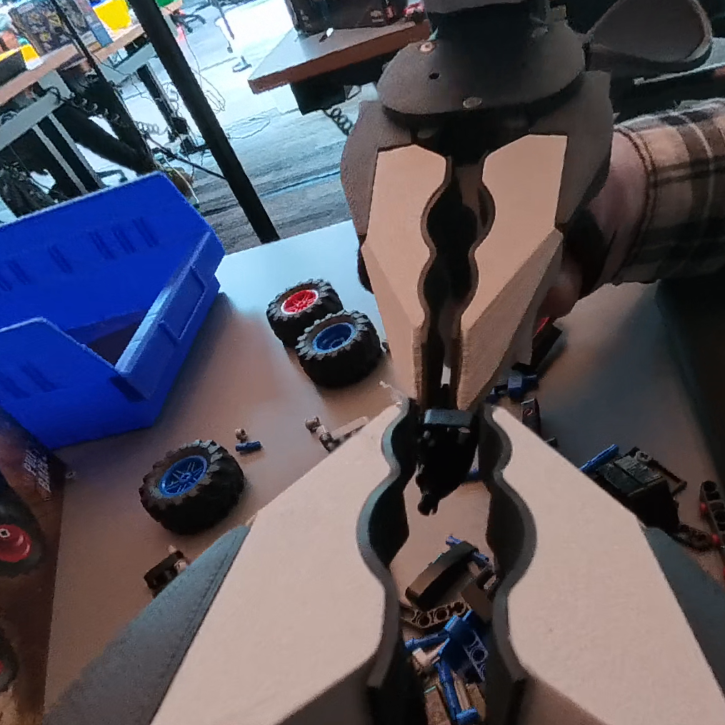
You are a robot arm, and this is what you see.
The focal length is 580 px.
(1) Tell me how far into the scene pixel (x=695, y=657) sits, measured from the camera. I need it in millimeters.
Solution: 60 millimetres
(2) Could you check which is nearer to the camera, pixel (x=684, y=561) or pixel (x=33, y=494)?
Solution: pixel (x=684, y=561)
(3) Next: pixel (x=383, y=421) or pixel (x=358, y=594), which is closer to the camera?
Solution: pixel (x=358, y=594)
